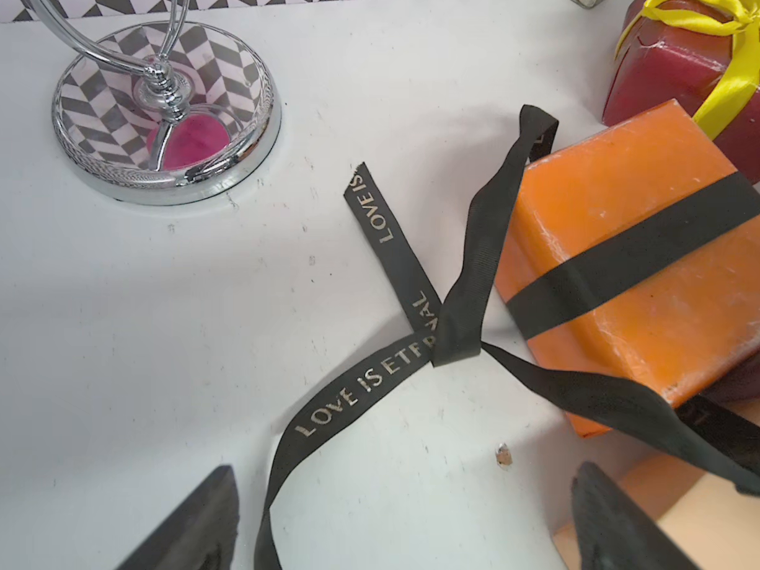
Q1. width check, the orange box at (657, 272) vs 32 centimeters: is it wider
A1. no

